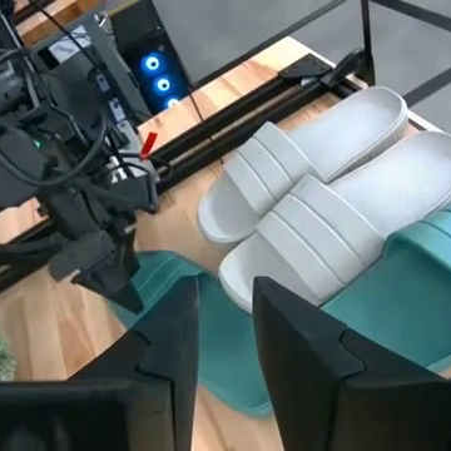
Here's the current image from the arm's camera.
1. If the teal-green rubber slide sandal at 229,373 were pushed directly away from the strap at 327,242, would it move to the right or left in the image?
Left
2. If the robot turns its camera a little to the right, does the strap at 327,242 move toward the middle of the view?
Yes
